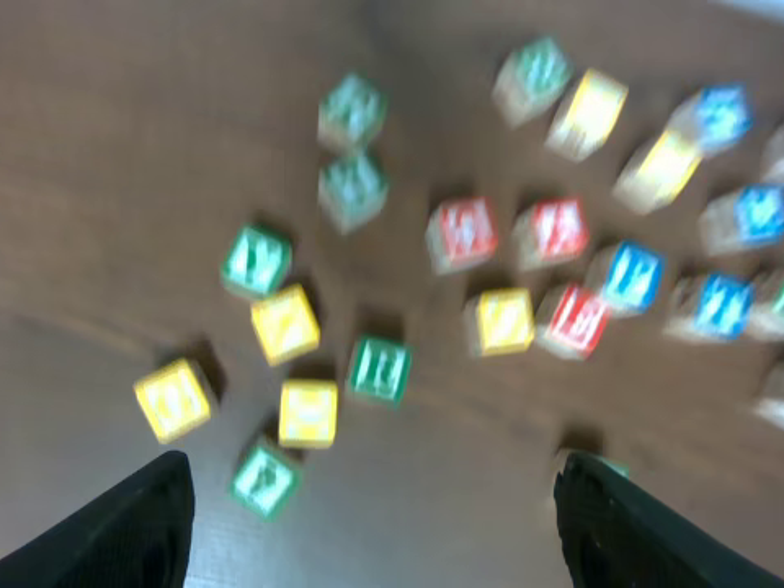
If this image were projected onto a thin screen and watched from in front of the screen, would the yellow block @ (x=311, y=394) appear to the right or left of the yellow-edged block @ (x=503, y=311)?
left
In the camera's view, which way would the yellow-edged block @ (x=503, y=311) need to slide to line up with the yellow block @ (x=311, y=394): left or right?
left
